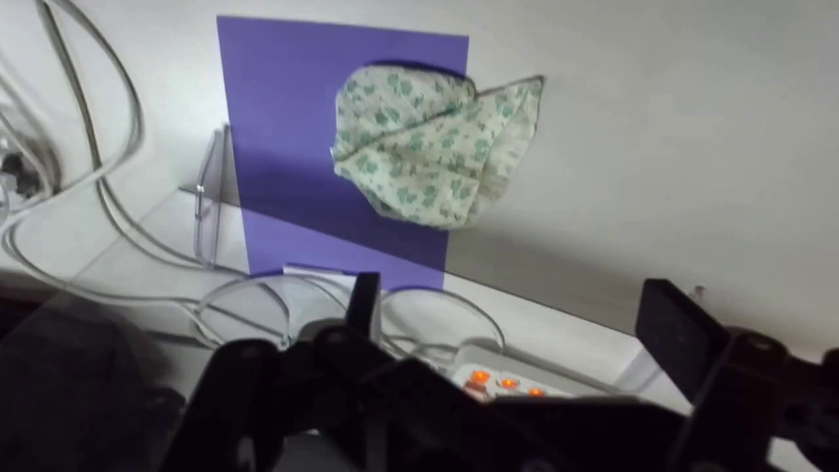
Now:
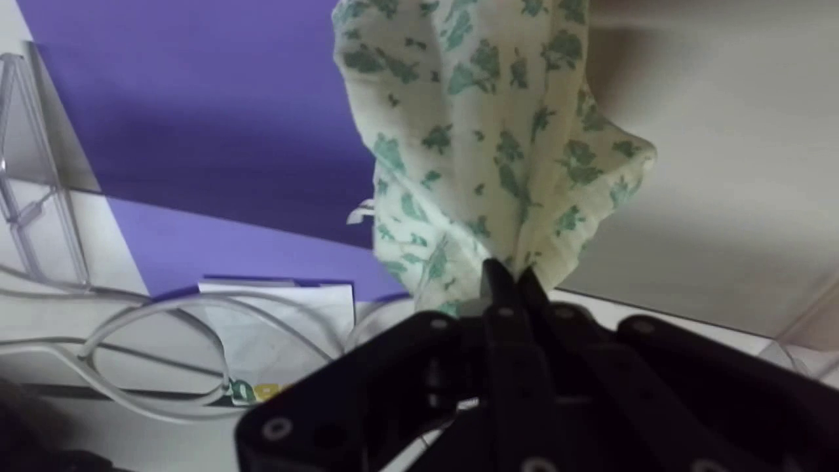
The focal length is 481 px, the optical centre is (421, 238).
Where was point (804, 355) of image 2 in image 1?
hidden
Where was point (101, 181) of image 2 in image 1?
[241, 199]
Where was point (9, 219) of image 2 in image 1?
[196, 215]
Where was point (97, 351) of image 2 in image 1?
[204, 310]
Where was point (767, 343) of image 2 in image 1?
[639, 348]
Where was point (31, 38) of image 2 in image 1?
[228, 121]
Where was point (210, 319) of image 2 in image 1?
[285, 293]
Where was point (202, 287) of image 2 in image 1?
[285, 270]
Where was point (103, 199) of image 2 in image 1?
[239, 209]
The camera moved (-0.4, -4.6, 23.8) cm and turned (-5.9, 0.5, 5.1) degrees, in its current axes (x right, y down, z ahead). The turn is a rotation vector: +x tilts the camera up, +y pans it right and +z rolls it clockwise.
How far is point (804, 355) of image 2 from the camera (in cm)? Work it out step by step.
Same point in image 1: hidden, so can't triangulate
Estimated depth: about 40.7 cm
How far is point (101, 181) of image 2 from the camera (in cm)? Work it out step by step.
Same point in image 1: (241, 199)
Lens distortion: small
Corrected for the turn = (241, 199) rotated by (5.9, -0.5, -5.1) degrees = (229, 165)
Parallax in x = 229 - 101 = 128 px
Pixels from centre = 229 - 421 = -192 px
Depth = (focal length * move right - pixels from centre * move ahead) / parallax = (481 * (-0.4) - (-192) * 23.8) / 128 = (-192.4 - (-4569.6)) / 128 = 4377.2 / 128 = 34.2 cm
